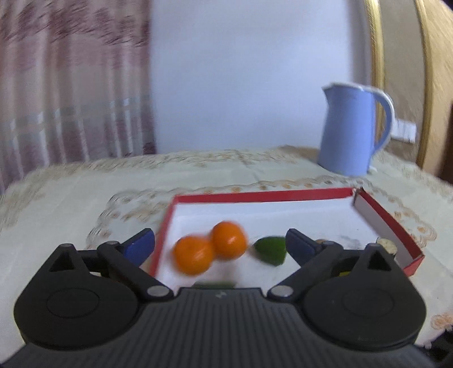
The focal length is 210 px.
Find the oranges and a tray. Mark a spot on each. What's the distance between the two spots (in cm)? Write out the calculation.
Oranges: pixel (209, 250), depth ≈ 20.5 cm
Tray: pixel (390, 221), depth ≈ 23.4 cm
Offset across the image ≈ 26.3 cm
Depth offset = 23.4 - 20.5 = 2.9 cm
Distance = √(offset across the image² + depth offset²) = √(26.3² + 2.9²) = 26.5 cm
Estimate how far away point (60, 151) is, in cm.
73.8
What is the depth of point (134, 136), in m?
1.191
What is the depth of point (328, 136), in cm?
48.5
